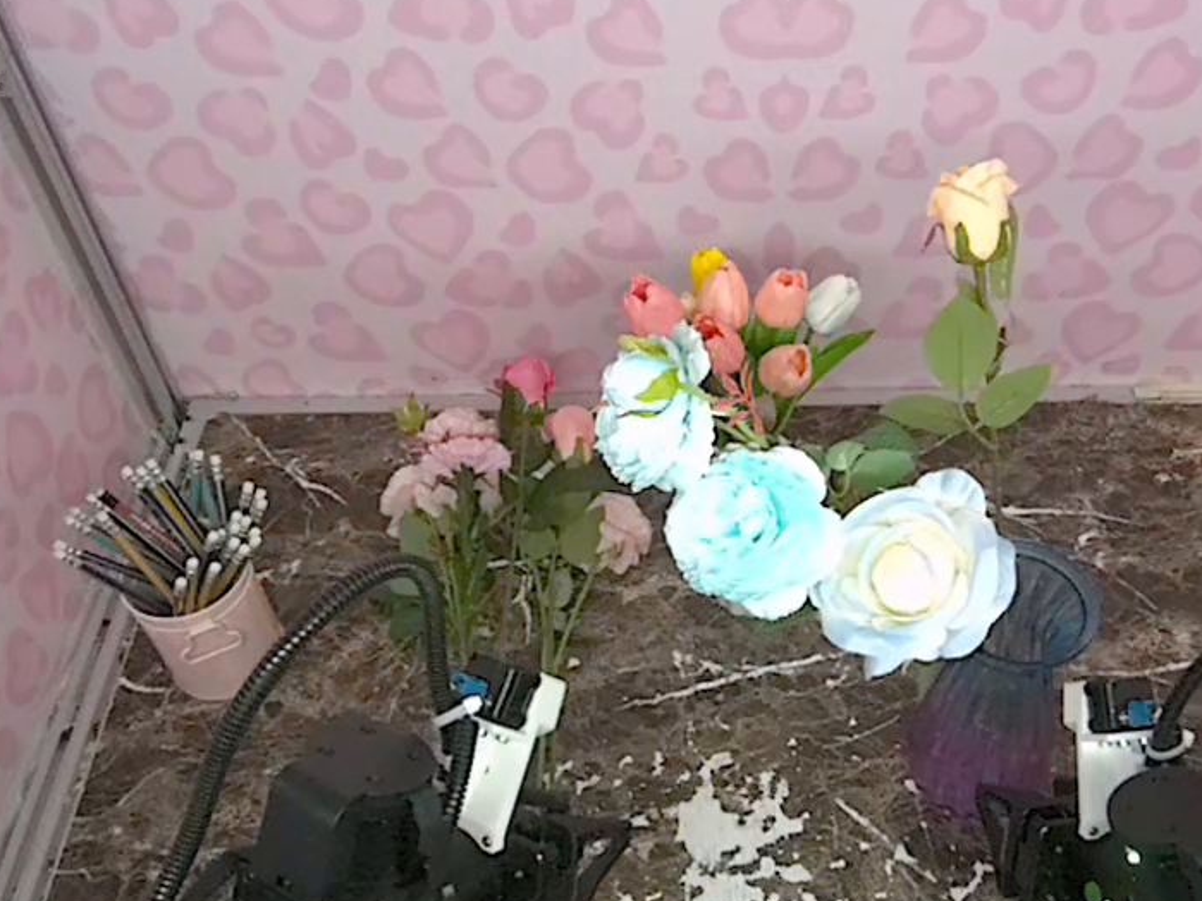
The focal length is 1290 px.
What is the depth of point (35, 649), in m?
1.069
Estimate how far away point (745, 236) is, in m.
1.130
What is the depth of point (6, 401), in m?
1.027
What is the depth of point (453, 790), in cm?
68.7
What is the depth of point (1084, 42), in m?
1.002
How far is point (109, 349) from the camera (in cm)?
117.4
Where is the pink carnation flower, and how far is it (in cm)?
(459, 441), 106.7 cm
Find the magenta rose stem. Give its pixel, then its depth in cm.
(523, 509), 110.8 cm
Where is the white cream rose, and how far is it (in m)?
(913, 576), 0.553 m
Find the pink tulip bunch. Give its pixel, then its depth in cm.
(771, 346), 83.1 cm
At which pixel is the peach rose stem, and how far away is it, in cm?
(972, 207), 73.9 cm
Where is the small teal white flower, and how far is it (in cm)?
(656, 413), 52.3 cm
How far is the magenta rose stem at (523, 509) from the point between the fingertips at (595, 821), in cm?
42.5
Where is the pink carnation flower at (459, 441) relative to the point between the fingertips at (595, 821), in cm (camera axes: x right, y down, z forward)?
-14.3, -23.4, 33.3
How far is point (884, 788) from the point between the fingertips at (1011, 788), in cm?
14.6
